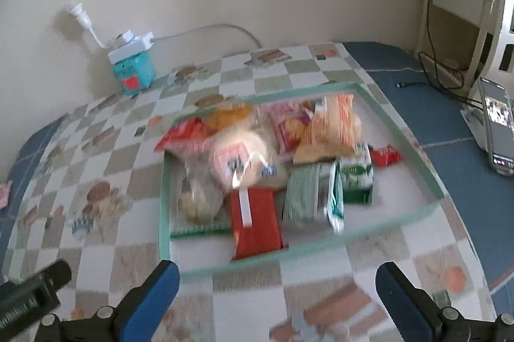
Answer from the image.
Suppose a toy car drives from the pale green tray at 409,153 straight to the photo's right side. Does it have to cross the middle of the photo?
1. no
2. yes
1.
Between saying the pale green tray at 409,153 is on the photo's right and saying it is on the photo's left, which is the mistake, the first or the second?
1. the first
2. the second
2.
